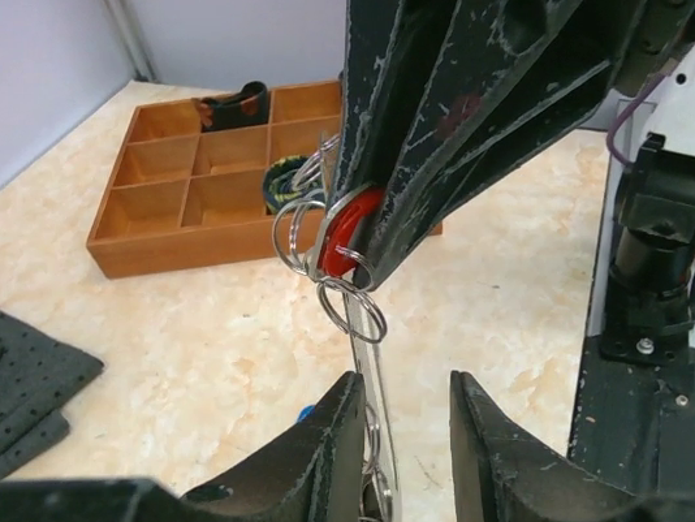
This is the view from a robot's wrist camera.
side offset from the fingertips to the red key at pixel 342,244	1.5cm to the left
forward gap from fingertips along the gripper's pointing direction to the red key at pixel 342,244	1.2cm
